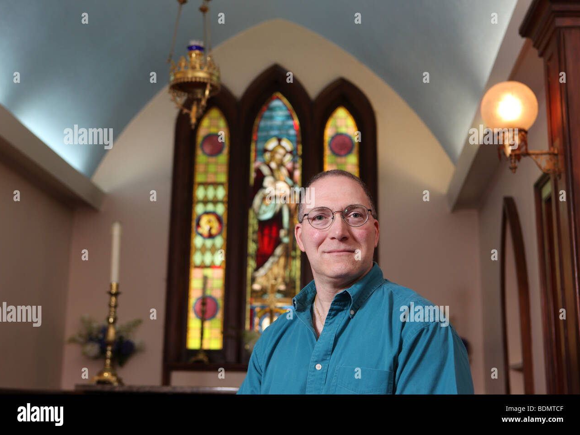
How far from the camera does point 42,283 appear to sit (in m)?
5.70

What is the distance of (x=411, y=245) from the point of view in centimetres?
625

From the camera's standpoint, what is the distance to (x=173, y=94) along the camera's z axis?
4496 mm

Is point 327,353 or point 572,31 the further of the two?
point 572,31

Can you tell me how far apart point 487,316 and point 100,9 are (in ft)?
13.6

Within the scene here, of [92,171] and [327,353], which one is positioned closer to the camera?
[327,353]

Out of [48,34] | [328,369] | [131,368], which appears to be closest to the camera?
[328,369]

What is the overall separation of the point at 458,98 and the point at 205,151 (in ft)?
8.63

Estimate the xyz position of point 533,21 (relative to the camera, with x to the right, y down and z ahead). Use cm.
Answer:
(108, -87, 291)

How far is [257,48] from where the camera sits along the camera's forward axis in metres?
6.81

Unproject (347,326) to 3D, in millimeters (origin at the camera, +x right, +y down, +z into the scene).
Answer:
(125, 239, 1431)

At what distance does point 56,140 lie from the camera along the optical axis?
5.67m

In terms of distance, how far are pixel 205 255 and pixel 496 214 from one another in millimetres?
2761

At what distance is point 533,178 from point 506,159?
74 centimetres

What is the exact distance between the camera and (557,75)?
2.77 metres

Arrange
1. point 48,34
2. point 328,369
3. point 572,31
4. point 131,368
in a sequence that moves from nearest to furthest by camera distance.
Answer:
point 328,369, point 572,31, point 48,34, point 131,368

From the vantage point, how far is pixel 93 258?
20.9 ft

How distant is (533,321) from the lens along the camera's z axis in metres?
4.21

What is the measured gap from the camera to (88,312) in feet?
20.5

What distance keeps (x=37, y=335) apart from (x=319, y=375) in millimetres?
4848

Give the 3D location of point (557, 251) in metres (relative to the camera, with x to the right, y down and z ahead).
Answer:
(1.40, 0.18, 3.42)

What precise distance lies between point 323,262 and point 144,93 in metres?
5.53

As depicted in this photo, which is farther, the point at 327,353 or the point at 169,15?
the point at 169,15
